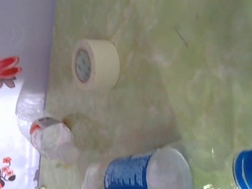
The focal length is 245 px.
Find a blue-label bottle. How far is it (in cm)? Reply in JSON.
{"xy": [141, 181], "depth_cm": 22.1}
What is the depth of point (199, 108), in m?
0.226
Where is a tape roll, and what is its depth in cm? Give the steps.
Location: (96, 64)
Endpoints: (94, 89), (97, 39)
Apparent size = √((97 − 94)² + (89 − 39)²) = 50 px
True size ≈ 6.3 cm
Depth = focal length × true size ÷ apparent size = 245 × 6.3 ÷ 50 = 30.9 cm
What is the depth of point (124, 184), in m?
0.240
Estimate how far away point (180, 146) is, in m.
0.224
